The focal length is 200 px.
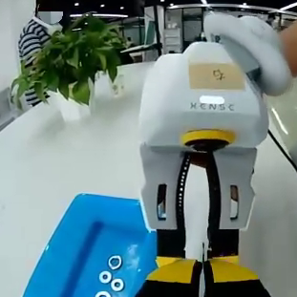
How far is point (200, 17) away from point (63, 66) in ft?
20.059

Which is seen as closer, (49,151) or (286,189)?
(286,189)

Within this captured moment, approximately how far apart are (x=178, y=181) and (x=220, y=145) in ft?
0.186

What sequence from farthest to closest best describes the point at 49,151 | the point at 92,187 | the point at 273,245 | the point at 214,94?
the point at 49,151 > the point at 92,187 > the point at 273,245 > the point at 214,94

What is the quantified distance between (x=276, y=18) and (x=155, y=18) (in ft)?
16.310

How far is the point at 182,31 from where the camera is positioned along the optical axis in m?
5.531

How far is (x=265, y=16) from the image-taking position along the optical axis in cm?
422.1

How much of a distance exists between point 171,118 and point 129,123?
477mm

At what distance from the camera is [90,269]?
0.210 metres

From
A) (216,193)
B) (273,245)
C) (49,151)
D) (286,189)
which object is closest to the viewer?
(216,193)

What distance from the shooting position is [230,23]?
84 millimetres

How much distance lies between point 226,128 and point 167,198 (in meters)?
0.079

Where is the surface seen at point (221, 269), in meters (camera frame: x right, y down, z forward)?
(0.034, 0.061, 0.082)

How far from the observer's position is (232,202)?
135 mm

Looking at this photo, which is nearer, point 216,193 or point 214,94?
point 214,94

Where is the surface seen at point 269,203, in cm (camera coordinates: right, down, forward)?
(17.1, 7.9, 24.3)

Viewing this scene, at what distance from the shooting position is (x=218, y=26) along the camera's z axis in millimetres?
88

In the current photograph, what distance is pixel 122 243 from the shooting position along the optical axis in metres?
0.239

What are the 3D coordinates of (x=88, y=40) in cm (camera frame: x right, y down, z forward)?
(-20.0, -32.3, 53.3)

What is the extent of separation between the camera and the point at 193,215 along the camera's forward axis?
259 millimetres

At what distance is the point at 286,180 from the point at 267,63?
0.274 metres

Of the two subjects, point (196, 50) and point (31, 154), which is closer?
point (196, 50)

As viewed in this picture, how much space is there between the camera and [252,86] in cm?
8.3
